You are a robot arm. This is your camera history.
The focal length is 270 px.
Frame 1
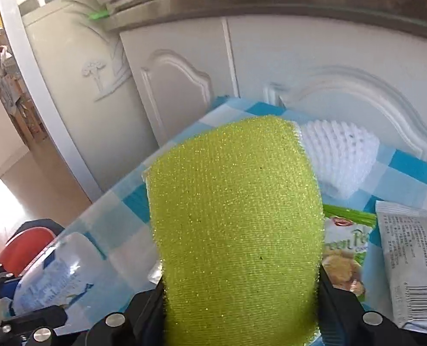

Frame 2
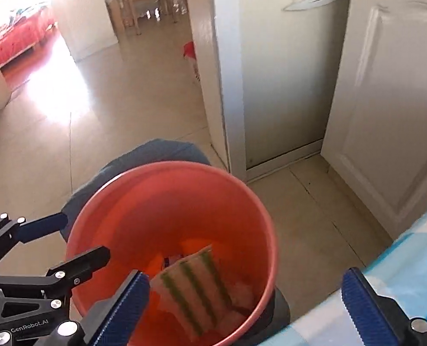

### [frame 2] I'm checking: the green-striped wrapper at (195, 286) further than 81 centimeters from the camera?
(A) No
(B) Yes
A

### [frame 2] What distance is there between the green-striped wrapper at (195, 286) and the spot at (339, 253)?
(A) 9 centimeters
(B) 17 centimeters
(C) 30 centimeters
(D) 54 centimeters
D

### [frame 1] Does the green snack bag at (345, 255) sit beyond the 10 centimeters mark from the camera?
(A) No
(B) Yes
B

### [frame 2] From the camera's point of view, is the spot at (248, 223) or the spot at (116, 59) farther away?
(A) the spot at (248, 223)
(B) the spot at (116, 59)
B

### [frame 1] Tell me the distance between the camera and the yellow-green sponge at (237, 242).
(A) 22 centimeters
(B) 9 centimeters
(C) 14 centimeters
B

